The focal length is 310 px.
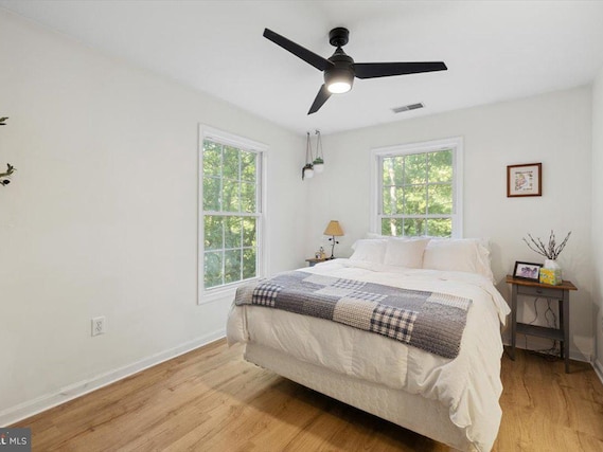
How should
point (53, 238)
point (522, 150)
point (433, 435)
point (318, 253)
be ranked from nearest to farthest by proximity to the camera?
point (433, 435), point (53, 238), point (522, 150), point (318, 253)

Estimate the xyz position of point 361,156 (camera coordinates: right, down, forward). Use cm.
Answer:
(80, -93, 412)

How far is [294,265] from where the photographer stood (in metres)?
4.37

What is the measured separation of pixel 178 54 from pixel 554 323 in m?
4.09

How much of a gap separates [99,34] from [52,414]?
2.54 m

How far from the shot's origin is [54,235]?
2060 millimetres

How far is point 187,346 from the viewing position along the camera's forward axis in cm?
293

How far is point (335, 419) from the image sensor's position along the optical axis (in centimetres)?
192

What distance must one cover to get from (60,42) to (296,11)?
163 centimetres

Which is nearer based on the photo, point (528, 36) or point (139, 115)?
point (528, 36)

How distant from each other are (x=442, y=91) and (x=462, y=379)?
102 inches

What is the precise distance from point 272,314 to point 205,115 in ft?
6.96

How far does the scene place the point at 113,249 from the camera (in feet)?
7.81

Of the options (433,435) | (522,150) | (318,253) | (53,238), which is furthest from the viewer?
(318,253)

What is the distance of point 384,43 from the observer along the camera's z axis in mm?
2209

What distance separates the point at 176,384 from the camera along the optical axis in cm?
233

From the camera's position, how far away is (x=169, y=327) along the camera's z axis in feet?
9.17

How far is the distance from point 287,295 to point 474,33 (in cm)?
215

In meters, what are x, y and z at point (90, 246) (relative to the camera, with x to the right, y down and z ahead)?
(-1.54, 0.15, 2.24)

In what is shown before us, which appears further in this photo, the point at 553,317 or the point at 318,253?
the point at 318,253

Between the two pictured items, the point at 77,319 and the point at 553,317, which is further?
the point at 553,317

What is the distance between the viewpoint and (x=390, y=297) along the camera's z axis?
1.91 m

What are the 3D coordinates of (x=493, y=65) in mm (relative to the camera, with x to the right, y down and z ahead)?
(1529, -1284, 2492)
